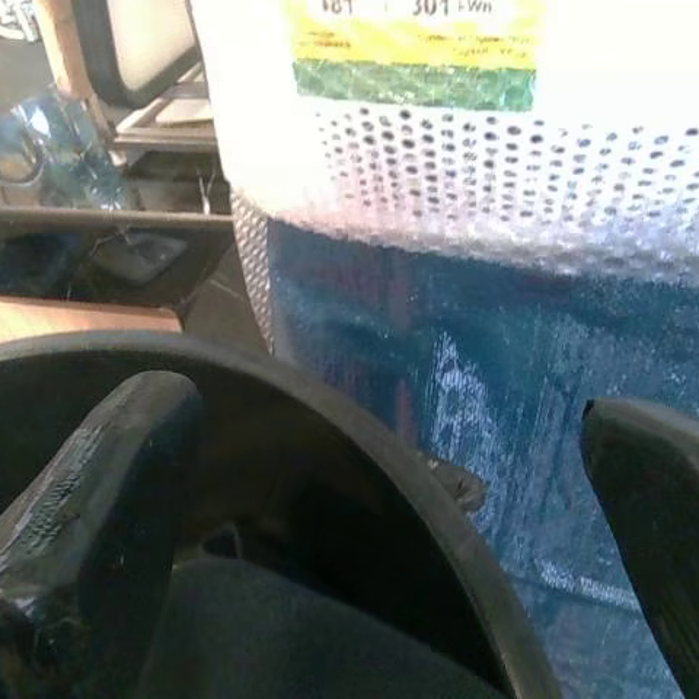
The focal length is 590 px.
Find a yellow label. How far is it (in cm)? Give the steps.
Pixel: (487, 35)
Edges: (291, 34), (538, 34)
Span in pixels = 538 − 291 = 247 px
Real span ≈ 8.3 cm
Distance = focal length × real span / span in pixels = 590 × 8.3 / 247 = 19.8 cm
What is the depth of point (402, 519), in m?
0.15
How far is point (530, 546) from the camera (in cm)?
34.6
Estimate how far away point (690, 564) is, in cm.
7.1
